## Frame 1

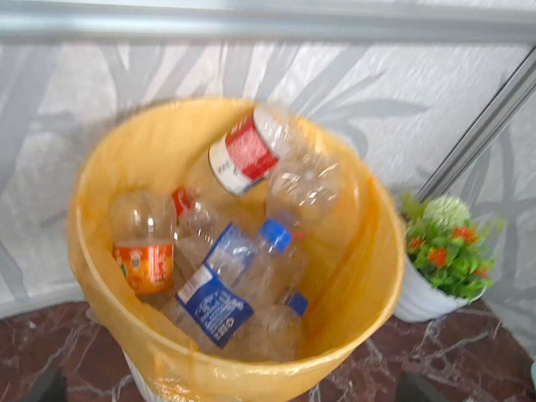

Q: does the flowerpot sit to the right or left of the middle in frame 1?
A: right
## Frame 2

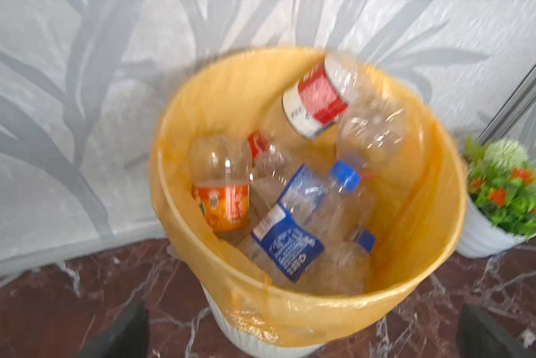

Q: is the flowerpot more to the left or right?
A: right
